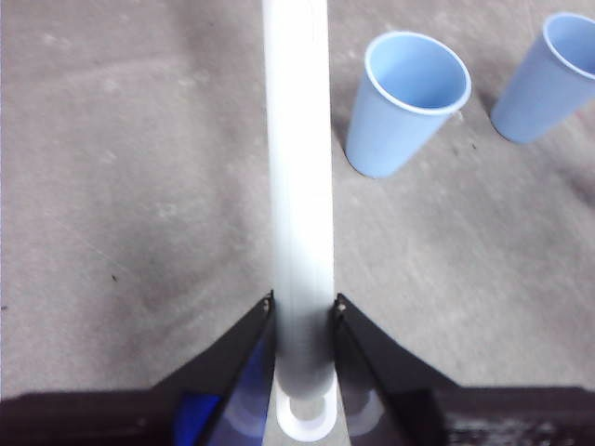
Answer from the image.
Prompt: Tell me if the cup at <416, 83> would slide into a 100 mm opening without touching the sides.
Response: yep

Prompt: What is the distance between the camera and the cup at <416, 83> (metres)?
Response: 0.371

